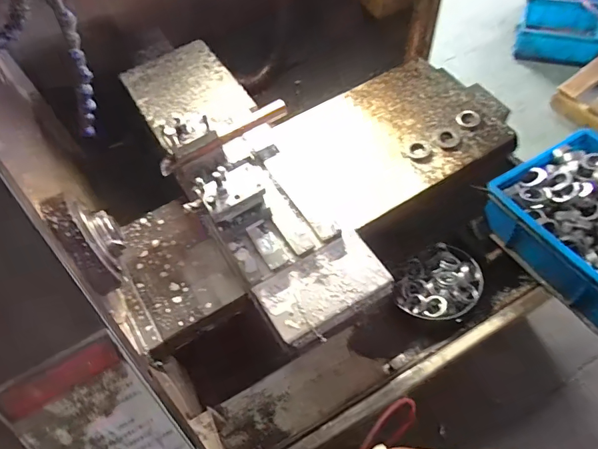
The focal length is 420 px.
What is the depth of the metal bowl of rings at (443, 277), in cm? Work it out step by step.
Edge pixels: (393, 284), (484, 283)
True size ≈ 19.3 cm
Apparent size = √((484 - 393)² + (284 - 283)²) = 91 px
Depth = focal length × true size / apparent size = 420 × 19.3 / 91 = 89.1 cm
